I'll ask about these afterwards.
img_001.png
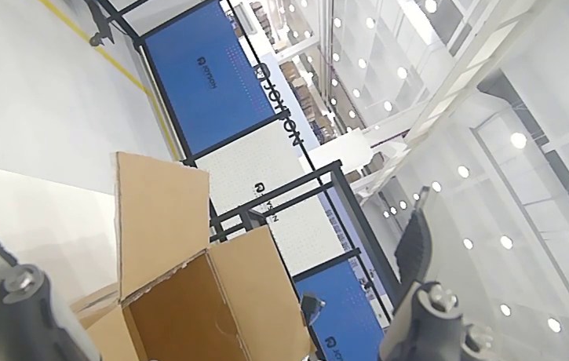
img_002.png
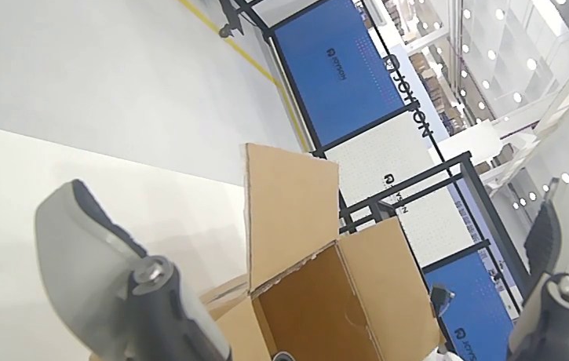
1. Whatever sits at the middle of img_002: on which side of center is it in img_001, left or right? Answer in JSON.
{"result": "left"}
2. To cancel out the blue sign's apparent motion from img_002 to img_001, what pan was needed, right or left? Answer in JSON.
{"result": "left"}
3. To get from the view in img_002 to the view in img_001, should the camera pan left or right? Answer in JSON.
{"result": "right"}
